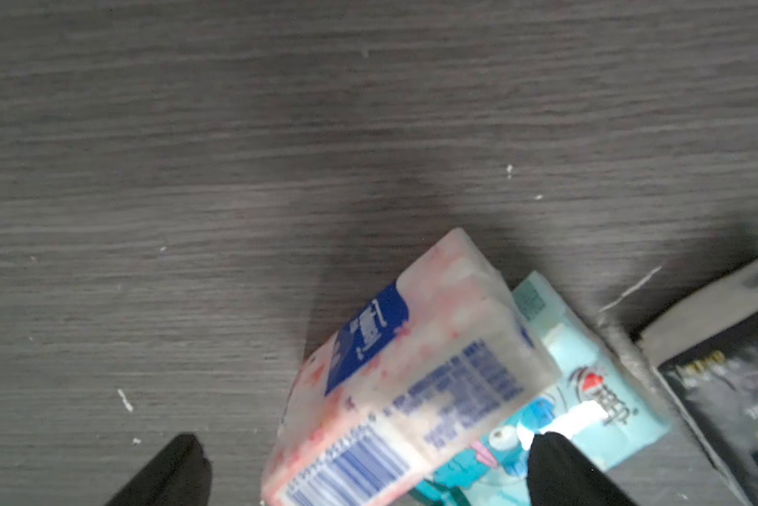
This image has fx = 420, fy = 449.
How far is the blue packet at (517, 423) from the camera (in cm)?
12.2
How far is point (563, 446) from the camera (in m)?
0.078
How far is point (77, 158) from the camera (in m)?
0.135
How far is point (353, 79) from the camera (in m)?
0.124
